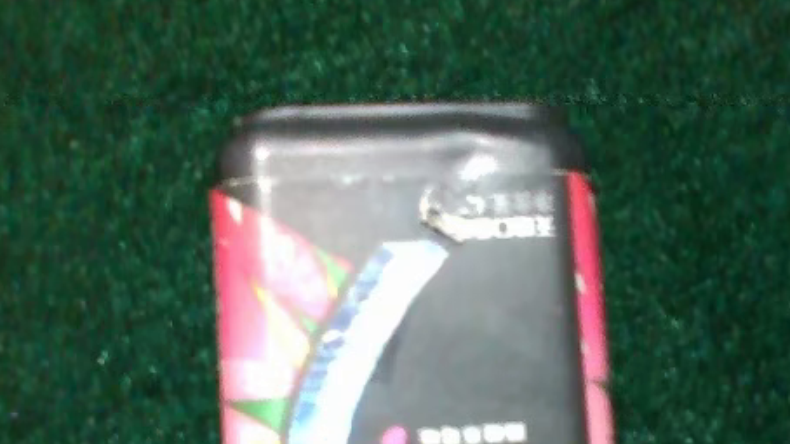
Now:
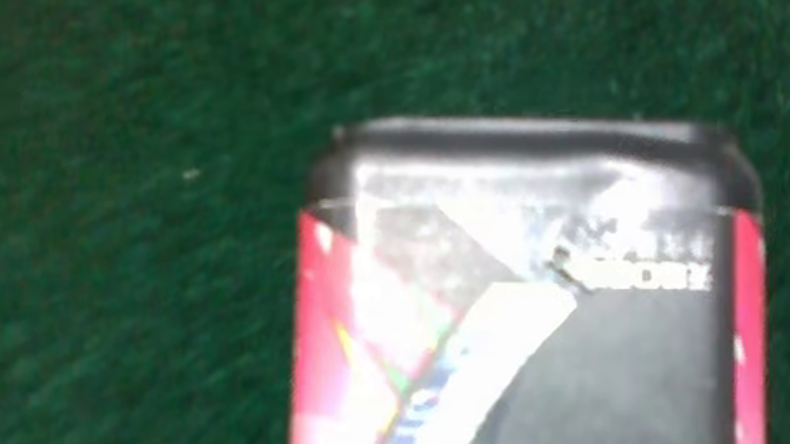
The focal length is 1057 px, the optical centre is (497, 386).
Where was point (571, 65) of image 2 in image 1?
[528, 65]
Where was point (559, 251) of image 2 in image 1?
moved
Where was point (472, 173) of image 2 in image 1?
moved
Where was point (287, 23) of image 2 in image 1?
[90, 4]
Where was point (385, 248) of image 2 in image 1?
moved
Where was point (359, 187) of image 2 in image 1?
moved
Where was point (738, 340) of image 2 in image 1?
moved
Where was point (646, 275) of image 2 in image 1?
moved
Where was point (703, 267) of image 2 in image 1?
moved
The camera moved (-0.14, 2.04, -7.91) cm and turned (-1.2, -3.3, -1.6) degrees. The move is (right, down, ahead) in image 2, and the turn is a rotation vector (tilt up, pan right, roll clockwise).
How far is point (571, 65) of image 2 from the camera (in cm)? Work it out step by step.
Same point in image 1: (528, 65)
Lens distortion: small
With the camera's turn undone = (528, 65) rotated by (1.2, 3.3, 1.6) degrees = (599, 41)
Shift in x = 599 − 571 = 28 px
Pixels from centre = 599 − 497 = 102 px
Depth = (focal length × move right − pixels from centre × move ahead) / shift = (1057 × (-0.14) − 102 × (-7.91)) / 28 = (-147.98 − (-806.82)) / 28 = 658.84 / 28 = 23.5 cm
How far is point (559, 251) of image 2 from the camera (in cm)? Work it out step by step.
Same point in image 1: it moved, so can't triangulate
Depth by eye ≈ 8.3 cm
